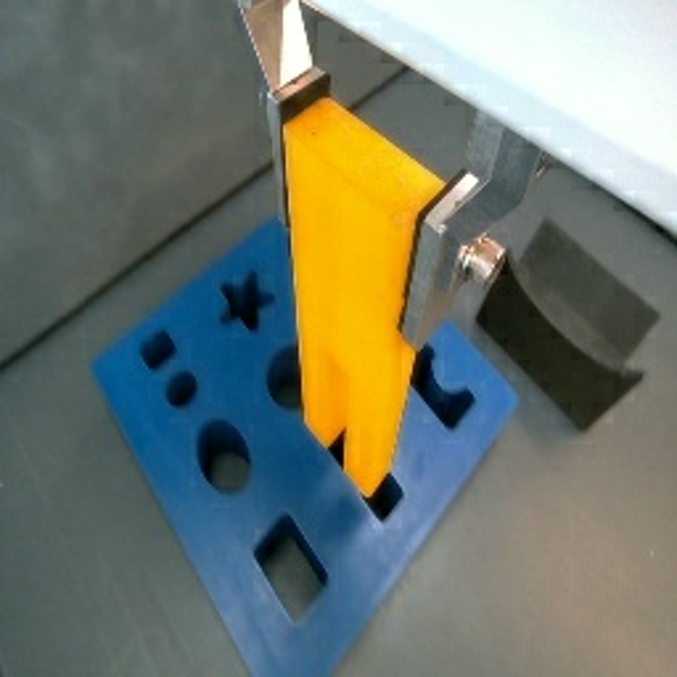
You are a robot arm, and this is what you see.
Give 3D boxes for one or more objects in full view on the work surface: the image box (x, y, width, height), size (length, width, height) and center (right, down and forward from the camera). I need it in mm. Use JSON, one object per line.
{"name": "black curved block", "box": [479, 222, 179, 206], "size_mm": [114, 109, 62], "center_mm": [207, -19, 370]}

